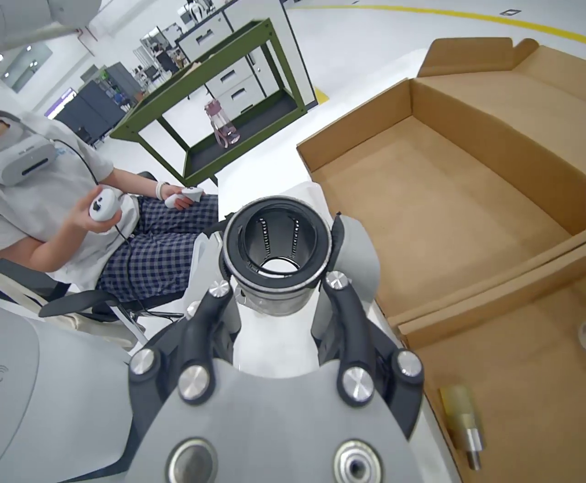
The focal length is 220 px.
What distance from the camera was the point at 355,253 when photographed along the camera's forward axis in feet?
0.32

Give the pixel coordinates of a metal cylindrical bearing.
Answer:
[276,253]

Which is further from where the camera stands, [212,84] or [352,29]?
[352,29]

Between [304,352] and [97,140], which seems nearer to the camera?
[304,352]

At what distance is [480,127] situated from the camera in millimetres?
245

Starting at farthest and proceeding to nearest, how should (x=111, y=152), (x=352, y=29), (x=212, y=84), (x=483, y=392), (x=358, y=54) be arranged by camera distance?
1. (x=111, y=152)
2. (x=352, y=29)
3. (x=358, y=54)
4. (x=212, y=84)
5. (x=483, y=392)

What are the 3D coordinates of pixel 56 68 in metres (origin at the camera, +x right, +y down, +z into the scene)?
(-4.790, -3.437, 4.059)

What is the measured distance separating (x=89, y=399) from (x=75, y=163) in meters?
0.61

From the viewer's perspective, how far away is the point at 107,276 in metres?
0.61

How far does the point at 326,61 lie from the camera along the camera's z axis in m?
2.29

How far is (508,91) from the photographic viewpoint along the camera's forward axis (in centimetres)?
26.7

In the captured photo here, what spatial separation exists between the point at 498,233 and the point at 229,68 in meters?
1.93

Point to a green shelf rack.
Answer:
(219, 97)

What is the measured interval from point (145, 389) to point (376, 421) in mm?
63

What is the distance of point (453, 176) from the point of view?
0.28m

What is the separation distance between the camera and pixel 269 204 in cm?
11.5

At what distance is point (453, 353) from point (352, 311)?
0.638 feet

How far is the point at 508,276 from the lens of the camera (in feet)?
0.49

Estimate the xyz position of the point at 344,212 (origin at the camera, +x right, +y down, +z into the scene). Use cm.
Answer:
(9.2, -3.1, 33.6)
